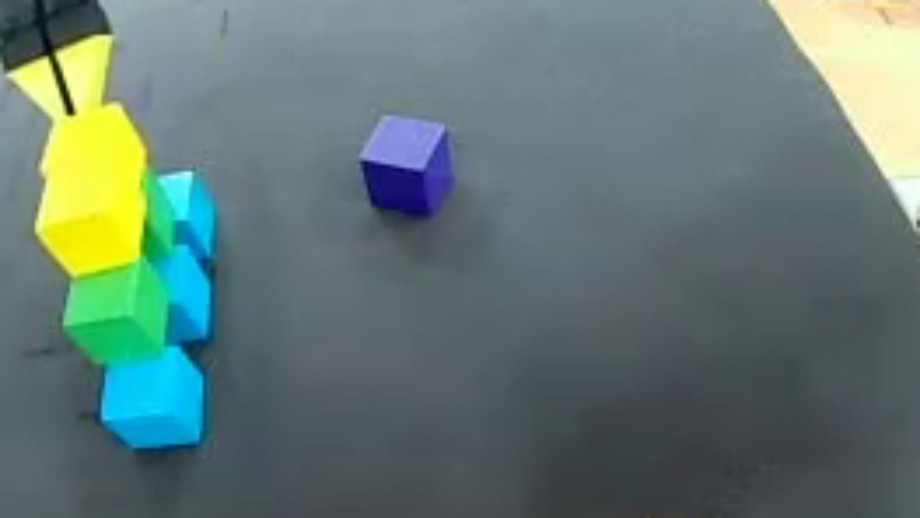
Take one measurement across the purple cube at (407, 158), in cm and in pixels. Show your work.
True size ≈ 4.1 cm
Opposite edges: (399, 211), (414, 121)
Size in the image = √((414 − 399)² + (211 − 121)²) = 91 px
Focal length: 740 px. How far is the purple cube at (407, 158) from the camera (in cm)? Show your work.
Distance = focal length × true size ÷ size in the image = 740 × 4.1 ÷ 91 = 33.3 cm
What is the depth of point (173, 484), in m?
0.278
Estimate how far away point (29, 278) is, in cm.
34.9
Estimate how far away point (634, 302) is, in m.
0.293
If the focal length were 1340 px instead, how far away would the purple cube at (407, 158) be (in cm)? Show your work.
Distance = focal length × true size ÷ size in the image = 1340 × 4.1 ÷ 91 = 60.4 cm
